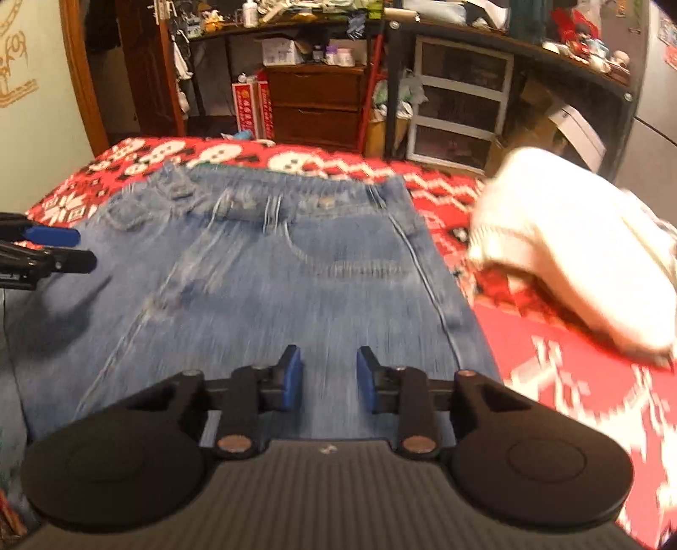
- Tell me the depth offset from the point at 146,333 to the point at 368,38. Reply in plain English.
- 81.6 centimeters farther.
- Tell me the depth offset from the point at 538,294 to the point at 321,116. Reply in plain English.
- 111.1 centimeters farther.
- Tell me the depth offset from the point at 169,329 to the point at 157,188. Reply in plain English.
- 14.8 centimeters farther.
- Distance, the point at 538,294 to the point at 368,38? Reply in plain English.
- Somewhere around 125.4 centimeters.
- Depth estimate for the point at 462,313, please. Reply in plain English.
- Approximately 20.4 centimeters.
